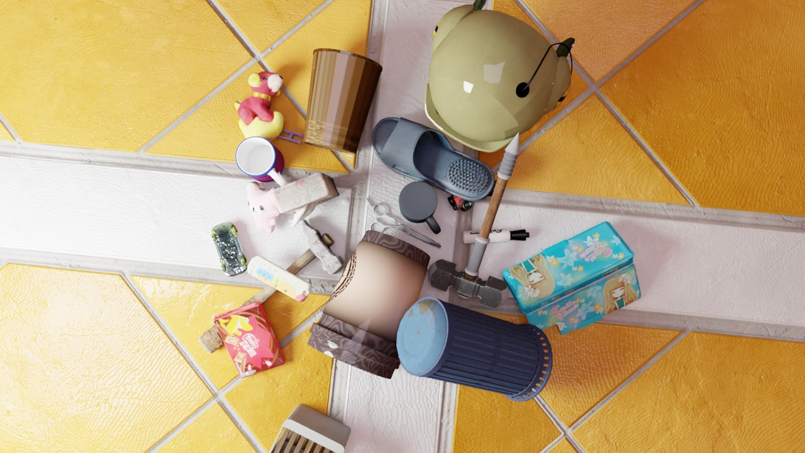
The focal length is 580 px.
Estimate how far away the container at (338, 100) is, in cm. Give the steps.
Endpoints: (349, 52), (325, 148)
Real size ~ 18.6 cm
Apparent size = sqrt((349 - 325)**2 + (148 - 52)**2) = 99 px
Distance = focal length * real size / apparent size = 580 * 18.6 / 99 = 109.0 cm
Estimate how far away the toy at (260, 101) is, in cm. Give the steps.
Endpoints: (268, 71), (268, 139)
Real size ~ 13.2 cm
Apparent size = 139 - 71 = 68 px
Distance = focal length * real size / apparent size = 580 * 13.2 / 68 = 112.6 cm
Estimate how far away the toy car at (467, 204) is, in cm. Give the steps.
Endpoints: (447, 200), (493, 193)
Real size ~ 8.8 cm
Apparent size = sqrt((493 - 447)**2 + (200 - 193)**2) = 47 px
Distance = focal length * real size / apparent size = 580 * 8.8 / 47 = 108.6 cm
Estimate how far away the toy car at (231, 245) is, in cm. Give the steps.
Endpoints: (221, 223), (237, 275)
Real size ~ 10.5 cm
Apparent size = sqrt((237 - 221)**2 + (275 - 223)**2) = 54 px
Distance = focal length * real size / apparent size = 580 * 10.5 / 54 = 112.8 cm
